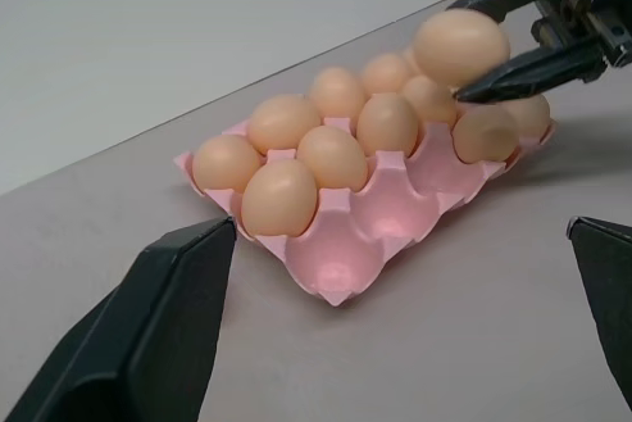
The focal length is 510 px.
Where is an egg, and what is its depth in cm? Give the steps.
Location: (280, 200)
Edge pixels: (243, 196), (317, 198)
Apparent size = √((317 − 243)² + (198 − 196)²) = 74 px
True size ≈ 3.8 cm
Distance = focal length × true size / apparent size = 510 × 3.8 / 74 = 26.2 cm
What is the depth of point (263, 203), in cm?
25.4
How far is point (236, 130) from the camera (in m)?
0.31
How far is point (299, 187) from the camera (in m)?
0.26
